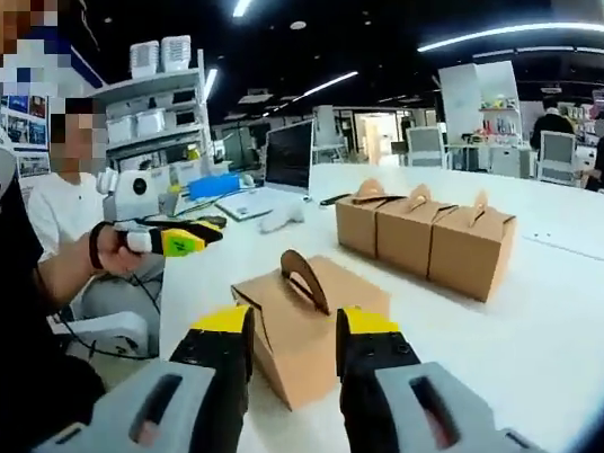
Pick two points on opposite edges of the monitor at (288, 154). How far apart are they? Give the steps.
Real span ≈ 23.2 cm
Edges: (286, 188), (291, 125)
Span in pixels = √((291 − 286)² + (188 − 125)²) = 63 px
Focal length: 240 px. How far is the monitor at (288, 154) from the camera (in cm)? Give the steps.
Distance from the camera = focal length × real span / span in pixels = 240 × 23.2 / 63 = 88.4 cm
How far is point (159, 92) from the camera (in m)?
2.144
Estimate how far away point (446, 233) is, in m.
0.236
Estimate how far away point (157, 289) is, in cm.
82.4
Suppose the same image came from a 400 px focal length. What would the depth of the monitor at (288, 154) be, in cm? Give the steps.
Distance from the camera = focal length × real span / span in pixels = 400 × 23.2 / 63 = 147.3 cm
